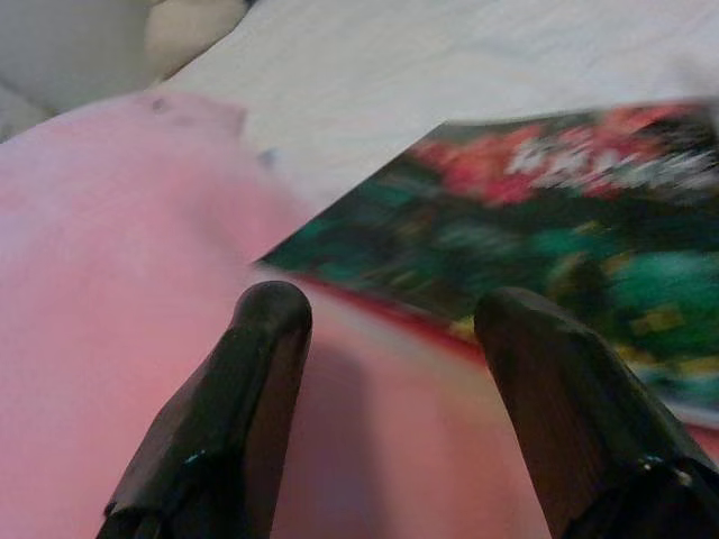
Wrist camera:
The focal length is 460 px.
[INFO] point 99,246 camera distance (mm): 149
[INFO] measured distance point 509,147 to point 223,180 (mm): 149
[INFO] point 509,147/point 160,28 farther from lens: point 160,28
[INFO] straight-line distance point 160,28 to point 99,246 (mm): 914
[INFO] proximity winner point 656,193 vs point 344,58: point 656,193
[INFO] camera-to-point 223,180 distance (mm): 186
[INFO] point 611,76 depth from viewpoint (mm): 273
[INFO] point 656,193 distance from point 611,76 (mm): 131
